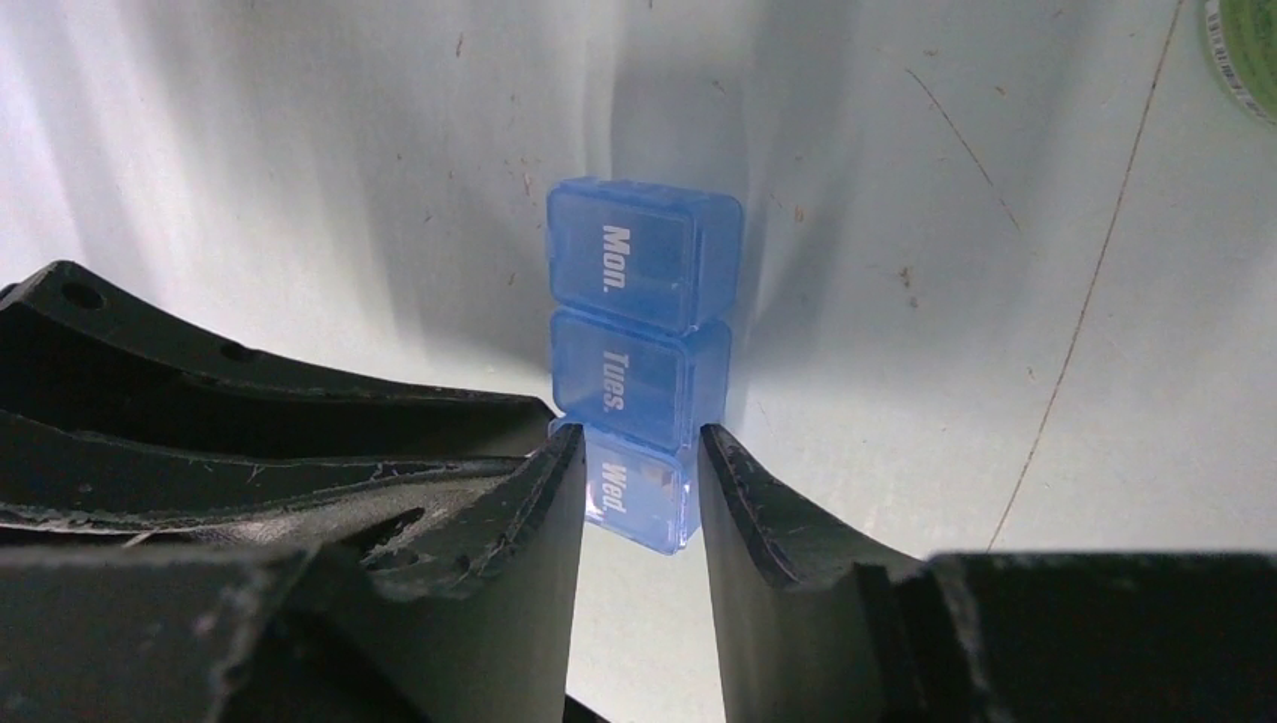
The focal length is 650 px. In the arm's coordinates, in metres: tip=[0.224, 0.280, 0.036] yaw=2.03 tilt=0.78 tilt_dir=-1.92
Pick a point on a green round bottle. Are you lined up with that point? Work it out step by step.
Green round bottle: at (1243, 38)
Going straight down, the gripper lands at: (641, 438)
Error right in the image ≈ 0.089 m
Error up in the image ≈ 0.079 m
Image right, in the arm's axes = (cos(yaw), sin(yaw)) = (cos(2.03), sin(2.03)) = (-0.443, 0.896)
Image up, in the arm's axes = (-sin(yaw), cos(yaw)) = (-0.896, -0.443)
Move = error right · image right + error up · image up = 0.089 · (-0.443, 0.896) + 0.079 · (-0.896, -0.443) = (-0.110, 0.045) m
Target = tip + move = (0.224, 0.280) + (-0.110, 0.045) = (0.114, 0.325) m
Length of the move = √((-0.110)² + 0.045²) = 0.119 m
Lined up (within 0.02 m)? 0.119 ≥ 0.02, so no
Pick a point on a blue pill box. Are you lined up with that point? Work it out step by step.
Blue pill box: at (640, 237)
Going straight down, the gripper lands at: (641, 438)
Error right in the image ≈ 0.002 m
Error up in the image ≈ 0.046 m
Image right, in the arm's axes = (cos(yaw), sin(yaw)) = (cos(2.03), sin(2.03)) = (-0.443, 0.896)
Image up, in the arm's axes = (-sin(yaw), cos(yaw)) = (-0.896, -0.443)
Move = error right · image right + error up · image up = 0.002 · (-0.443, 0.896) + 0.046 · (-0.896, -0.443) = (-0.042, -0.019) m
Target = tip + move = (0.224, 0.280) + (-0.042, -0.019) = (0.182, 0.261) m
Length of the move = √((-0.042)² + (-0.019)²) = 0.046 m
Lined up (within 0.02 m)? 0.046 ≥ 0.02, so no
